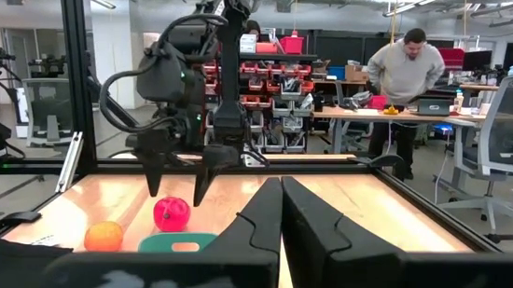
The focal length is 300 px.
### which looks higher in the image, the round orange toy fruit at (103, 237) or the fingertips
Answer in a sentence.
In the image, the fingertips appear higher than the round orange toy fruit at (103, 237).

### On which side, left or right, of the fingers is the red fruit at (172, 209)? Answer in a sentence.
Aligning the TCP with the red fruit at (172, 209) requires a shift to the left.

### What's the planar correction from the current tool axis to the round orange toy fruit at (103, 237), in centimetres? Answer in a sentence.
The sideways and vertical offset from the gripper's axis to the round orange toy fruit at (103, 237) is 21.6 cm to the left and 22.4 cm down.

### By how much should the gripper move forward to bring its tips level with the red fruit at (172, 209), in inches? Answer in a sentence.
Counting only the direction the gripper points, the red fruit at (172, 209) is ahead of the jaw tips by 12.3 in.

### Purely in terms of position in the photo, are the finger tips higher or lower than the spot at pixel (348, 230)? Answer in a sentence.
In the photo, the finger tips appear higher than the spot at pixel (348, 230).

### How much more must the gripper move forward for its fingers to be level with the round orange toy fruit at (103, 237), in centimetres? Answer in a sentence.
The fingertips would draw even with the round orange toy fruit at (103, 237) after a forward move of 24.8 cm.

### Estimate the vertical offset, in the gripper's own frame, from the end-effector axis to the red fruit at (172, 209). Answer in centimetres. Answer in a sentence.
The gripper's vertical error to the red fruit at (172, 209), expressed in its own frame, is 21.9 cm down.

